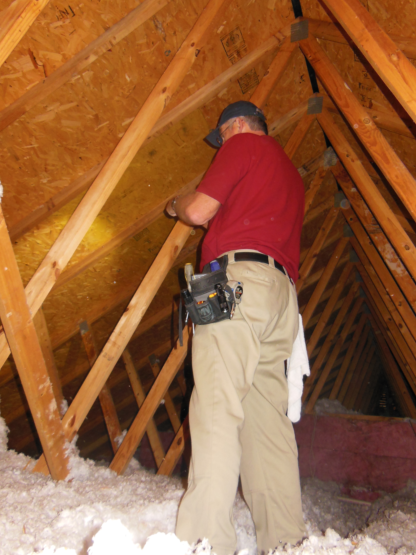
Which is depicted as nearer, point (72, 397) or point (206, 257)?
point (206, 257)

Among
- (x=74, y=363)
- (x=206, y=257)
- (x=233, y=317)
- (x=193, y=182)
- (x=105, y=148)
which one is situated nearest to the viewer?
(x=233, y=317)

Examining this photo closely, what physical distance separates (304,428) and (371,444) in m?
0.83

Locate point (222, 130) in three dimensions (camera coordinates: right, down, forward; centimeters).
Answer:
(8, -76, 209)

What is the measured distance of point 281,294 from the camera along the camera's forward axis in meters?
1.57

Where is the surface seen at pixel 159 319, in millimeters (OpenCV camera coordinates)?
(-485, 419, 4094)

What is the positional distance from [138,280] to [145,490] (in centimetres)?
175

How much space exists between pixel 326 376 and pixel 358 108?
382cm

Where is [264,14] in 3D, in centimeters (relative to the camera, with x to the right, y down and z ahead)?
(35, -166, 252)

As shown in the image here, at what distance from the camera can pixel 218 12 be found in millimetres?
2148

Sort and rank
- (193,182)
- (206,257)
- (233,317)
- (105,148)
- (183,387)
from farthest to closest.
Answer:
1. (183,387)
2. (193,182)
3. (105,148)
4. (206,257)
5. (233,317)

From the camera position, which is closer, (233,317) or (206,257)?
(233,317)

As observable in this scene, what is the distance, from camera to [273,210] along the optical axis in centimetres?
166

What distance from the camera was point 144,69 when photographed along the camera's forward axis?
2.22m

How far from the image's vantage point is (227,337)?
54.8 inches

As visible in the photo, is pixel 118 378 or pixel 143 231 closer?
pixel 143 231

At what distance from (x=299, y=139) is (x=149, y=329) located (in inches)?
95.0

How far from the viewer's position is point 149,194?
286cm

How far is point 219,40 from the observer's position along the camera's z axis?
242 cm

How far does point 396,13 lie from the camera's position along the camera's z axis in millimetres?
1910

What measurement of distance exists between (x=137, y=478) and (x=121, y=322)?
3.33ft

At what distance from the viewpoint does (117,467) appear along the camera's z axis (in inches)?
105

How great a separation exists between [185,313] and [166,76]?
1349 mm
